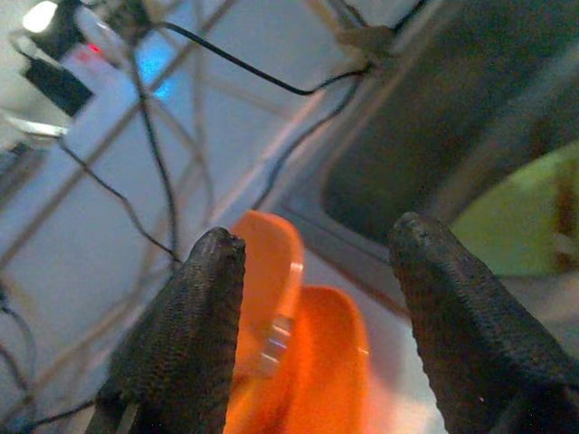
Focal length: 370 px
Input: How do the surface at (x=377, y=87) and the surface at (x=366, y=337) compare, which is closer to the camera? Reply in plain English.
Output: Comparing how far the surface at (x=377, y=87) and the surface at (x=366, y=337) are from the camera, the nearer is the surface at (x=366, y=337).
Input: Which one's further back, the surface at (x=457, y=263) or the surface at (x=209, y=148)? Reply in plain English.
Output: Between the surface at (x=209, y=148) and the surface at (x=457, y=263), the one that lies farther from the camera is the surface at (x=209, y=148).
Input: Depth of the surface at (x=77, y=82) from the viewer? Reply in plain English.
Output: In this image, the depth of the surface at (x=77, y=82) is roughly 46.4 centimetres.
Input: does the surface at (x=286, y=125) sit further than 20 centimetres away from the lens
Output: yes
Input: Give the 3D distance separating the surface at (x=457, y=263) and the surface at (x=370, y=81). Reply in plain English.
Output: The straight-line distance between the surface at (x=457, y=263) and the surface at (x=370, y=81) is 46.9 centimetres.
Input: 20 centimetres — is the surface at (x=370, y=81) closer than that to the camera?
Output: no
